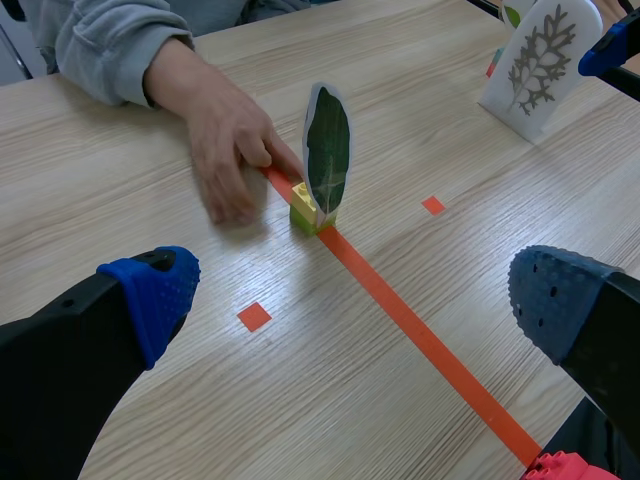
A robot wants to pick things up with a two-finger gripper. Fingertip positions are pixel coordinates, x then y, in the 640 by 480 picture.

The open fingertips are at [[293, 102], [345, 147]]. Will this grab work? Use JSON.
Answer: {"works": true}

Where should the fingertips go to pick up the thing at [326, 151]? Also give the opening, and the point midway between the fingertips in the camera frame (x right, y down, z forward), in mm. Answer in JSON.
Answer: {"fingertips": [[287, 112], [360, 134]], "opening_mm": 55, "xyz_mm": [0, -90, 282]}

